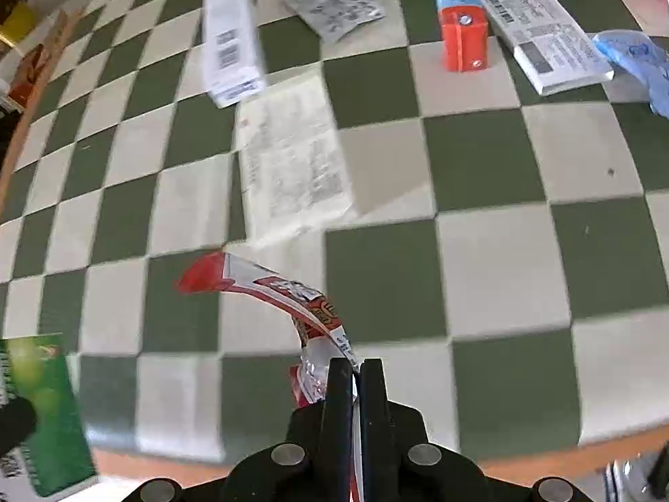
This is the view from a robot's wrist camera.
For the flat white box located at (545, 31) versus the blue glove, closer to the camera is the blue glove.
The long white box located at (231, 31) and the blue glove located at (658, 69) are 357 mm apart.
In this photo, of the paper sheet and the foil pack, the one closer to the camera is the paper sheet.
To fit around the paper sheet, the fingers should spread 76 mm.
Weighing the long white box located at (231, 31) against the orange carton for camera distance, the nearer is the orange carton.
